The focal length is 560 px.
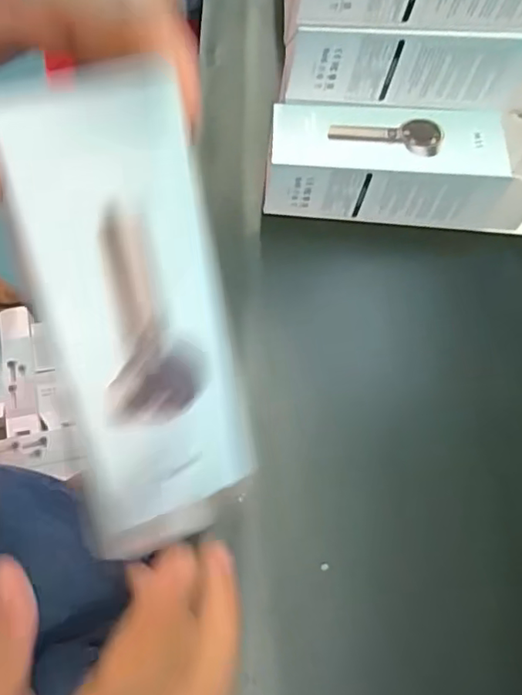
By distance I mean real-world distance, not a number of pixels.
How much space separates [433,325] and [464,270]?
4.7 cm

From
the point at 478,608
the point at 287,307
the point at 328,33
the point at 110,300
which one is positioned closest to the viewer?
the point at 110,300

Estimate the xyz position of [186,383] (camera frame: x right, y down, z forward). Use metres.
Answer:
(-0.028, 0.012, 0.203)

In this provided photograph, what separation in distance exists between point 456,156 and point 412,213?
52 millimetres

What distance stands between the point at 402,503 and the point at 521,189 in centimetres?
24.0

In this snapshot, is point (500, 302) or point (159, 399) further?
point (500, 302)

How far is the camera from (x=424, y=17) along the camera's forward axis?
1.158 feet

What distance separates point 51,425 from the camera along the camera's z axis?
1.003 meters

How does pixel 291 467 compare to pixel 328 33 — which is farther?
pixel 291 467

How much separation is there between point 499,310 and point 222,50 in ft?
1.120

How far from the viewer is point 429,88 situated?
39.9cm

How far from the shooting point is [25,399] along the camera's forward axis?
101.0cm

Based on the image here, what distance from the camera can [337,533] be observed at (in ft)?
1.481

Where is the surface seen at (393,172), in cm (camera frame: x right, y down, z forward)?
(8.9, -12.2, 39.2)

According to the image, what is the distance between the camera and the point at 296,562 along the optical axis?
449 millimetres

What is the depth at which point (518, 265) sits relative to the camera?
43.8 centimetres

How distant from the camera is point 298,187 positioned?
40.7 cm

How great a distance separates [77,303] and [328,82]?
0.293 m

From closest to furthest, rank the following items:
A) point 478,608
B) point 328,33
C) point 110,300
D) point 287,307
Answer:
point 110,300 < point 328,33 < point 478,608 < point 287,307

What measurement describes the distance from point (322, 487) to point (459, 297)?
179 mm

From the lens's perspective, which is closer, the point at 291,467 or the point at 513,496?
the point at 513,496

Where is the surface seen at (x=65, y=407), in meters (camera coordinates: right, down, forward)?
(-0.071, 0.021, 0.198)

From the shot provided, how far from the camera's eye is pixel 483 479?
431 millimetres
